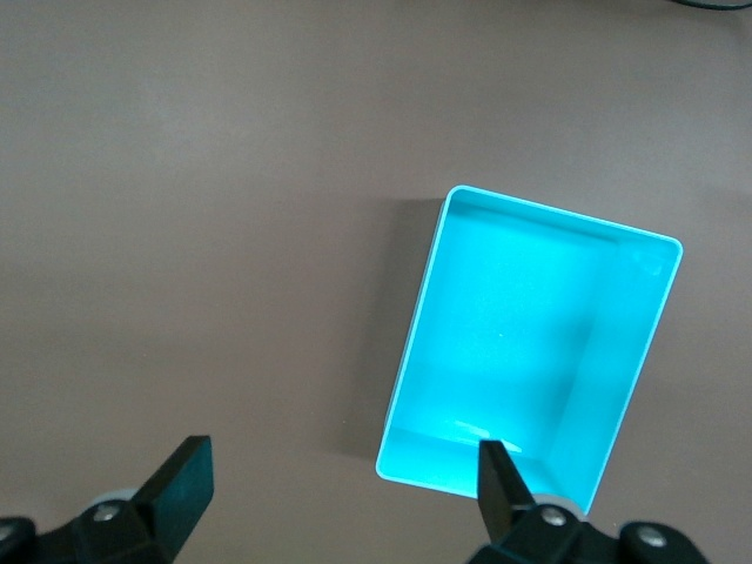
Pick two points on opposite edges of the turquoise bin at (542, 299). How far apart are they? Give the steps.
True span ≈ 25.0 cm
Edges: (411, 327), (634, 386)
Span in the image = sqrt((634 - 411)^2 + (386 - 327)^2) = 231 px
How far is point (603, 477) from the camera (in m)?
0.597
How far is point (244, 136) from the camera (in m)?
0.528
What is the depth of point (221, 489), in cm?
60.4
